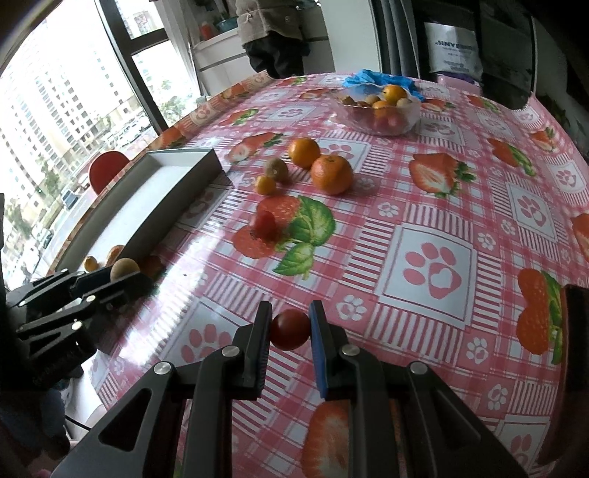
Prompt: How far into the scene is the spot at pixel <267, 165>, counting from the camera?
Response: The distance from the camera to the spot at pixel <267, 165> is 22.2 centimeters.

Prompt: How far into the scene is the spot at pixel <421, 148>, counting from the camera?
Response: The distance from the camera to the spot at pixel <421, 148> is 21.8 centimeters.

Prompt: How far into the scene is the spot at pixel <183, 276>, counting from the camera?
Response: The distance from the camera to the spot at pixel <183, 276> is 19.2 centimeters.

Prompt: How far into the scene is the spot at pixel <340, 293>, counting from the camera?
Response: The distance from the camera to the spot at pixel <340, 293> is 14.9 centimeters.

Prompt: How far into the scene is the spot at pixel <323, 152>, counting from the camera?
Response: The distance from the camera to the spot at pixel <323, 152> is 25.1 centimeters.

Prompt: How far into the scene is the spot at pixel <254, 111>, counting from the camera?
Response: The distance from the camera to the spot at pixel <254, 111> is 40.2 centimeters.

